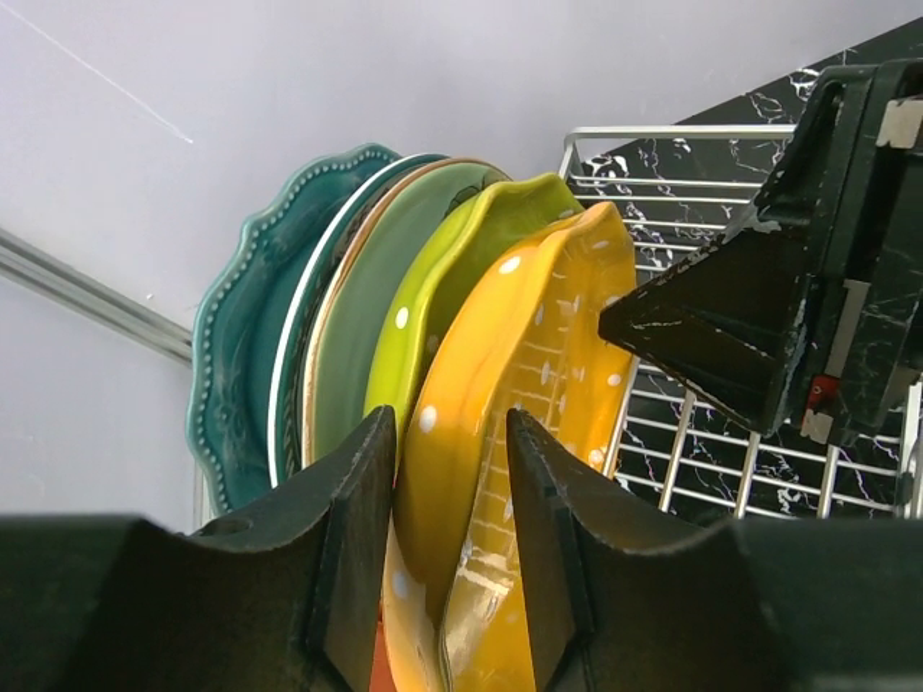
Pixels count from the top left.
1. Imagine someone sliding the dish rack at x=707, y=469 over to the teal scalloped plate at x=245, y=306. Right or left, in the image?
left
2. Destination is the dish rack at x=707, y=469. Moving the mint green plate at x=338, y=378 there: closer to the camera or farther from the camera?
farther
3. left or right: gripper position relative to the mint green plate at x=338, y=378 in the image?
right
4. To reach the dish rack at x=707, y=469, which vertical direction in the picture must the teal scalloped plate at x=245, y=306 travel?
down
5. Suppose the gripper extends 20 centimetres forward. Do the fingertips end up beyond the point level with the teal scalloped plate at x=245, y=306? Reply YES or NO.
YES
